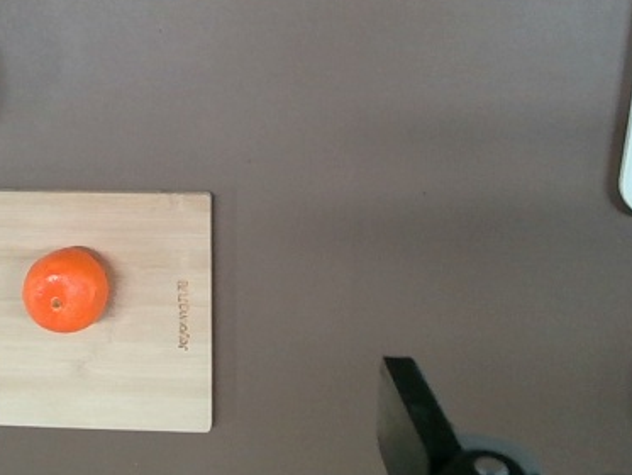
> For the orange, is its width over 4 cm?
yes
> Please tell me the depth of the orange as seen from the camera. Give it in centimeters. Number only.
57.3
